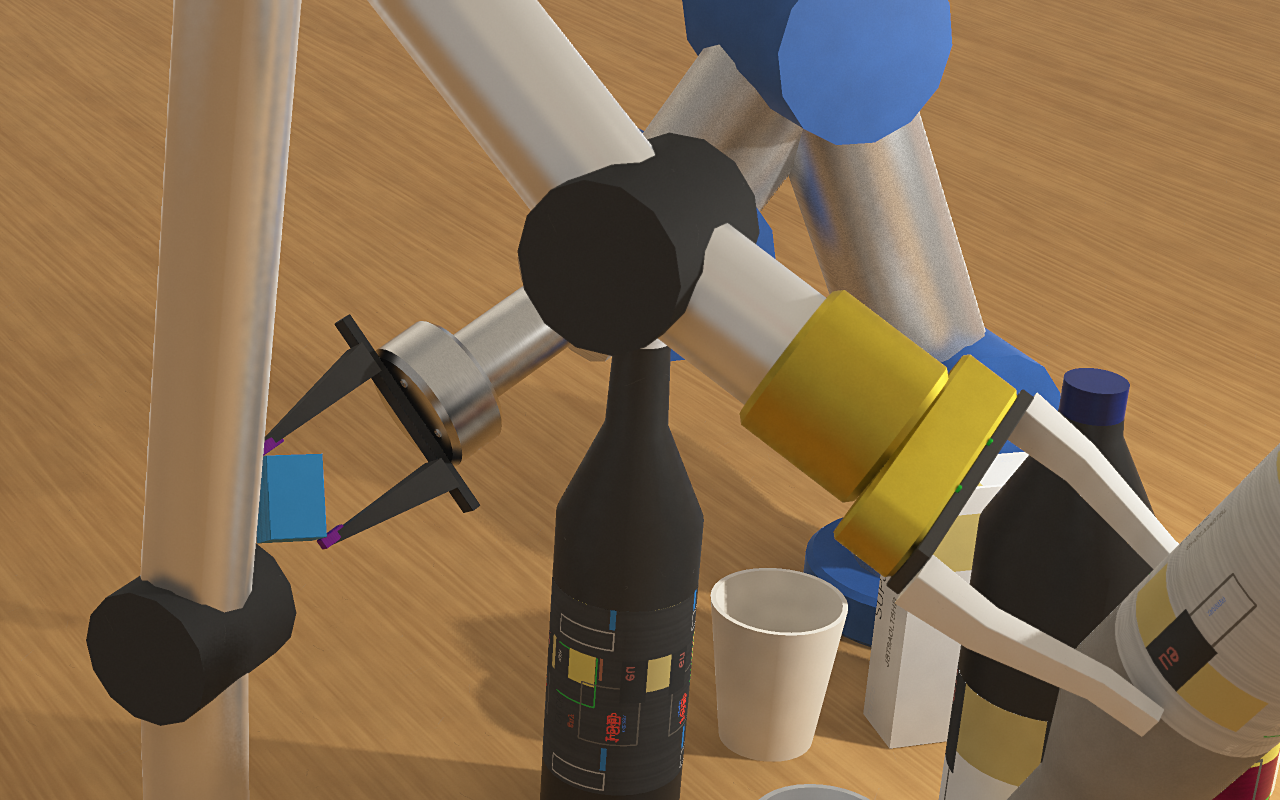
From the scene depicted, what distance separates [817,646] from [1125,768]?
0.426 meters

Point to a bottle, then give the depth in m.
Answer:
(623, 601), 1.111 m

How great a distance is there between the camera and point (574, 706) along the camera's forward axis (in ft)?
3.755

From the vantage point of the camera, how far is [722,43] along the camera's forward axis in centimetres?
124.0

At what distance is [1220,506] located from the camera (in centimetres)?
78.5

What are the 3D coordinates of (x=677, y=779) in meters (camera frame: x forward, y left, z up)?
(1.182, -0.020, -0.203)

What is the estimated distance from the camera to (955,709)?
107.7 centimetres

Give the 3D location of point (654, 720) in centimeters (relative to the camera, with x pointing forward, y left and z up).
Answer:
(114.6, -0.8, -16.6)

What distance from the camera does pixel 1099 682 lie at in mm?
789

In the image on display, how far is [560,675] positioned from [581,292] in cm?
37.3

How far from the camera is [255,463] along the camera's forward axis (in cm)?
99.9

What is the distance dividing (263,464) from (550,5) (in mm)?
1751

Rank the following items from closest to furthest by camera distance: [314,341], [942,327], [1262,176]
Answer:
1. [942,327]
2. [314,341]
3. [1262,176]

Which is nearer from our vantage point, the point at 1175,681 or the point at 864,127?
the point at 1175,681

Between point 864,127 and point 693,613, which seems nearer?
point 693,613

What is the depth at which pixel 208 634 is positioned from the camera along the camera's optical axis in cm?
100.8

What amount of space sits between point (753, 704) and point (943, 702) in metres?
0.119

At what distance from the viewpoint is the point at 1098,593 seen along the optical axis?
100.6 centimetres
